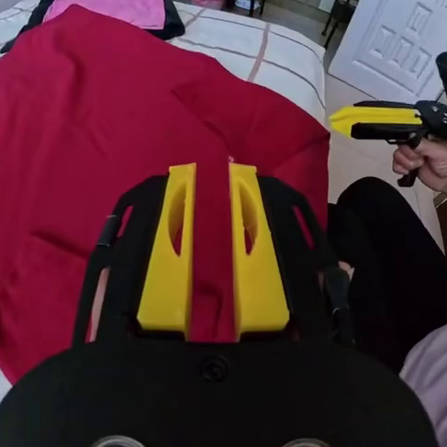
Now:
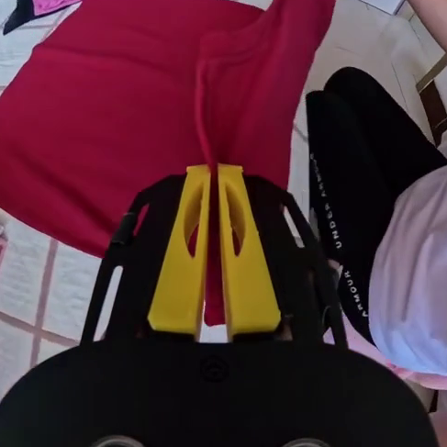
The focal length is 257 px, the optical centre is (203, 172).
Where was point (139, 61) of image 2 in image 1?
[108, 122]
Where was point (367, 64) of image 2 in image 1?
[386, 174]
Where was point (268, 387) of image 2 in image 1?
on the gripper
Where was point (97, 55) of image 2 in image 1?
[66, 103]
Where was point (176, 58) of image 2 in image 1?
[154, 129]
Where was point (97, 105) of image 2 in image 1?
[36, 163]
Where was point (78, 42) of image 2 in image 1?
[55, 83]
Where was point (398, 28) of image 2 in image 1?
hidden
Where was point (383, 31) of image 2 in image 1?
hidden
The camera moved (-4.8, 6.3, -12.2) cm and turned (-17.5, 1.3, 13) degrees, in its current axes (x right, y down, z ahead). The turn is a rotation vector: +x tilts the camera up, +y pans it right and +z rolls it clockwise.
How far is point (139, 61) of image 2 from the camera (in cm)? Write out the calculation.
In image 1: (108, 122)
Lens distortion: too large to triangulate
Depth ≈ 42.7 cm
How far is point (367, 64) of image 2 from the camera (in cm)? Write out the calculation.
In image 1: (386, 174)
Lens distortion: too large to triangulate
Depth ≈ 135.3 cm
